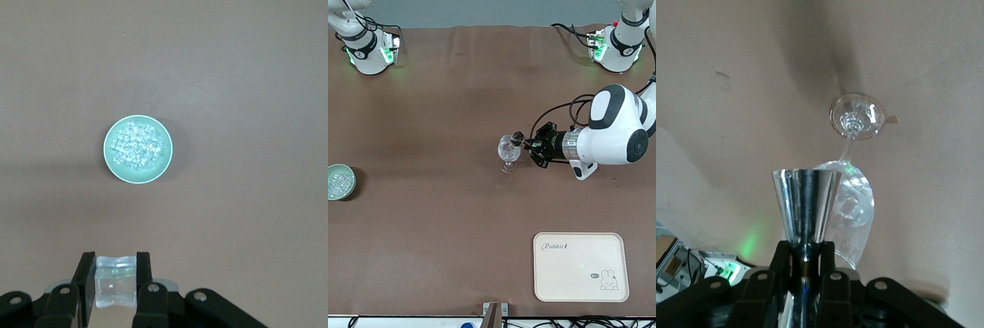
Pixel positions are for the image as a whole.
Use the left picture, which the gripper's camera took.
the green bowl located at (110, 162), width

about 13.8 cm

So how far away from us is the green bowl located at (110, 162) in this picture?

about 54.9 cm

